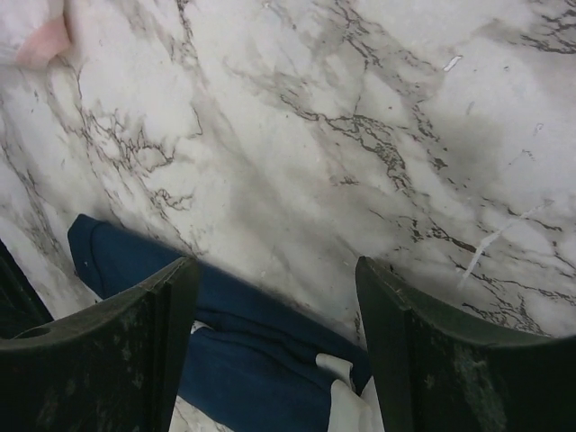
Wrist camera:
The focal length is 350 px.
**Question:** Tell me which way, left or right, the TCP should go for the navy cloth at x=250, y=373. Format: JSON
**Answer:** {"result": "left"}

